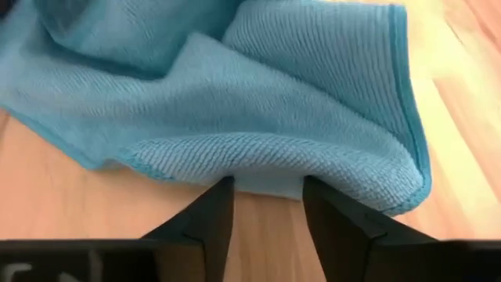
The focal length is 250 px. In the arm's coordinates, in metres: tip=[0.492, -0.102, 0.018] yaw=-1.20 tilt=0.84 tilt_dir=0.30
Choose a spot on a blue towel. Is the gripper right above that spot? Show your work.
Blue towel: pixel (193, 90)
Going straight down, the gripper lands at: (274, 185)
Error right in the image ≈ -0.036 m
Error up in the image ≈ 0.035 m
Image right, in the arm's axes = (cos(yaw), sin(yaw)) = (cos(-1.20), sin(-1.20)) = (0.362, -0.932)
Image up, in the arm's axes = (-sin(yaw), cos(yaw)) = (0.932, 0.362)
Move = error right × image right + error up × image up = -0.036 × (0.362, -0.932) + 0.035 × (0.932, 0.362) = (0.020, 0.046) m
Target = tip + move = (0.492, -0.102) + (0.020, 0.046) = (0.512, -0.056) m
Length of the move = √(0.020² + 0.046²) = 0.050 m
Lined up (within 0.02 m)? 0.050 ≥ 0.02, so no
